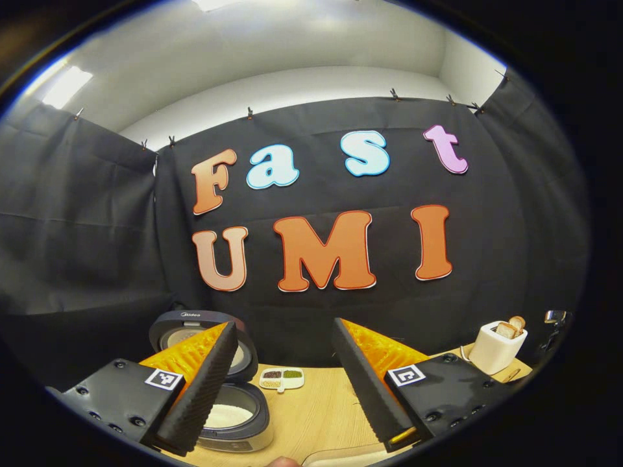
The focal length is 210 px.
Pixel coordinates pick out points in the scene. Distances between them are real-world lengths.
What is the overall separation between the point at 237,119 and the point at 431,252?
1.22 metres

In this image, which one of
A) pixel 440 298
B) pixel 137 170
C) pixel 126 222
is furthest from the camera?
pixel 137 170

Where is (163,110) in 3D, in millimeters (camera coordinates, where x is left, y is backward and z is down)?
(1303, -1225, -1333)

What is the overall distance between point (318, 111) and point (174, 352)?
108.5cm

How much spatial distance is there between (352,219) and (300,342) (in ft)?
1.92

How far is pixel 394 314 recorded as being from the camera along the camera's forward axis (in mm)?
668

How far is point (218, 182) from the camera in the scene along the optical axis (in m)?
0.91

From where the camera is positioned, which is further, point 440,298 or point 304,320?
point 304,320

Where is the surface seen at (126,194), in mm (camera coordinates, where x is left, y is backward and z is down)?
(964, -753, -246)

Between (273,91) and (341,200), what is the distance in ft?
3.27

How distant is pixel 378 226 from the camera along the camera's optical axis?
72.5 cm

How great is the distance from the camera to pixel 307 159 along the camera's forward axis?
817mm

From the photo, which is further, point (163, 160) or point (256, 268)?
point (163, 160)

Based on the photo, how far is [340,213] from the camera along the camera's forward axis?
0.75m

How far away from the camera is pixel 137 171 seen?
85.4 centimetres

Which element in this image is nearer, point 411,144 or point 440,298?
point 440,298

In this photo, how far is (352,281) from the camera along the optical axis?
2.339 ft

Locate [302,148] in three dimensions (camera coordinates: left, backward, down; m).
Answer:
(0.029, -0.834, -0.421)

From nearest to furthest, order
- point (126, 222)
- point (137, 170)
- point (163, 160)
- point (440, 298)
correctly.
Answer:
point (440, 298)
point (126, 222)
point (137, 170)
point (163, 160)

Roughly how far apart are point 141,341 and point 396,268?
1162 millimetres

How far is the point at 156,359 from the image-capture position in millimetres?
71

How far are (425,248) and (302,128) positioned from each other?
78.1 centimetres

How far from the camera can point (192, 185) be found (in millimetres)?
958
